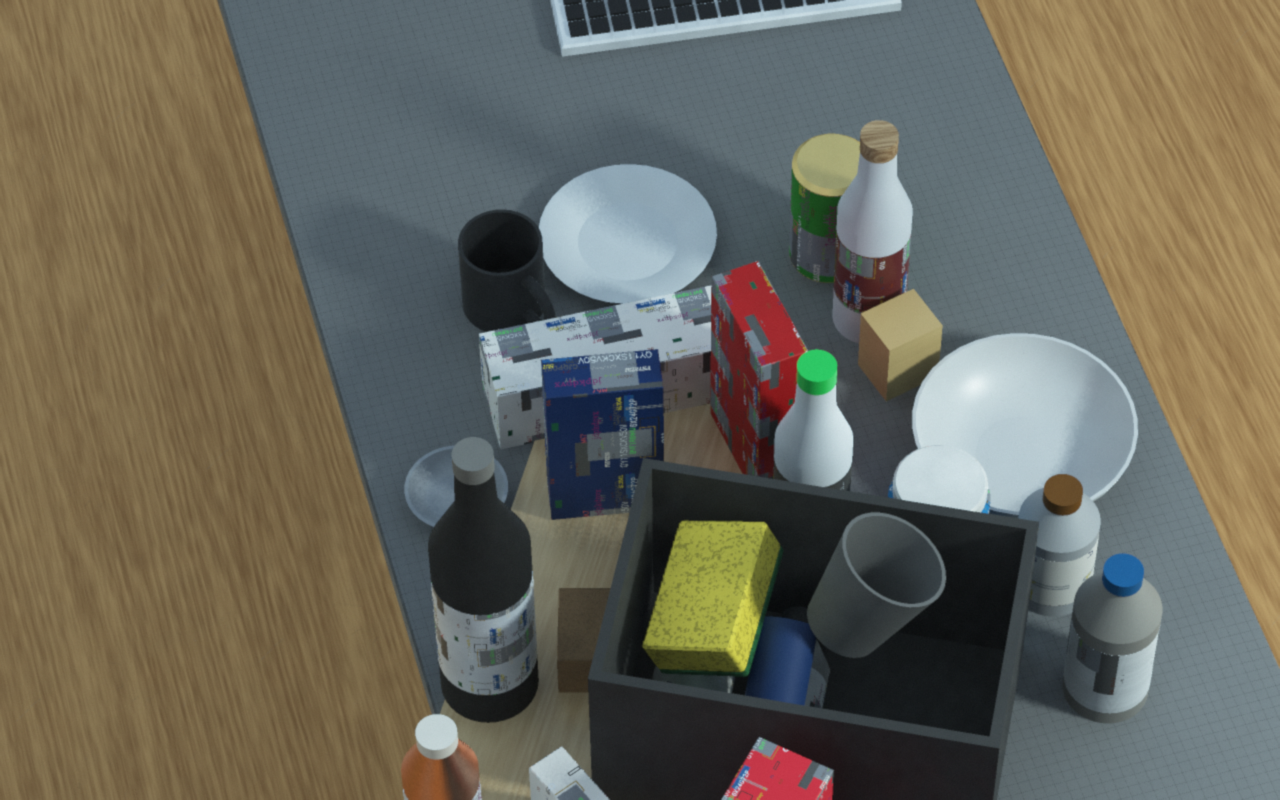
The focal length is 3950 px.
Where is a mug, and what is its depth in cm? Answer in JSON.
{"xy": [502, 271], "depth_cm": 329.0}
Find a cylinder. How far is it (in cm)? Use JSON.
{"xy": [782, 661], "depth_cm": 292.0}
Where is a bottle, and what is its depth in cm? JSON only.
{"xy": [1061, 543], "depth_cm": 301.2}
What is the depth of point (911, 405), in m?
3.208
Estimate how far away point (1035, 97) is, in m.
4.305
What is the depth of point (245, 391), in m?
4.079
